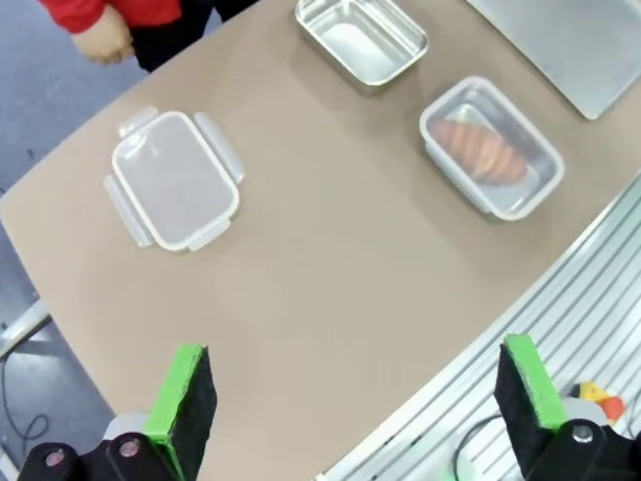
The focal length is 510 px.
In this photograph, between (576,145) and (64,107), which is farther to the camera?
(64,107)

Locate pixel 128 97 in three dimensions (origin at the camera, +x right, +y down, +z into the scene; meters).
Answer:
(-0.294, -0.212, 0.722)

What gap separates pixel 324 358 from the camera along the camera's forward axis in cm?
64.5

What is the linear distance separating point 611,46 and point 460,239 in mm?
462

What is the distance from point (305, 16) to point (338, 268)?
375 millimetres

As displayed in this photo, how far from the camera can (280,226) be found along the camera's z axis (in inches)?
26.80

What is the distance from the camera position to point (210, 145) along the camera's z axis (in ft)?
2.30

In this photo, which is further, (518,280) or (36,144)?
(36,144)

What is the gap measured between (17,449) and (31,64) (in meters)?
1.40

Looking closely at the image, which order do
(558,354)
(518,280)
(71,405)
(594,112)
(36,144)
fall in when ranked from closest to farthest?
(518,280) < (594,112) < (558,354) < (71,405) < (36,144)

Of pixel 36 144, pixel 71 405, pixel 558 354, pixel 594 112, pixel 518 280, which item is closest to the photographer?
pixel 518 280

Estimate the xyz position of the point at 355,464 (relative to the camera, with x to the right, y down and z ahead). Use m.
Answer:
(0.049, 0.347, 0.744)

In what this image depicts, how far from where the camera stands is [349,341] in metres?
0.65

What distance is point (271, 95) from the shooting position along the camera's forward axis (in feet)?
2.36

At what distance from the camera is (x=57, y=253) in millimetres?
674

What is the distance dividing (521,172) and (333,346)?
0.35 metres

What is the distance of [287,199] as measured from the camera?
0.69 metres

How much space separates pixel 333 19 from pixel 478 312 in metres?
0.49

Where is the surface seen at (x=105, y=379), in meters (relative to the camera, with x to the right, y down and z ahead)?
(-0.291, 0.189, 0.639)

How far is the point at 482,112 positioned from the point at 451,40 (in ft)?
0.46

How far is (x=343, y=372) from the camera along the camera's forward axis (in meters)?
0.64

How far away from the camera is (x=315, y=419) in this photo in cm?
62.9
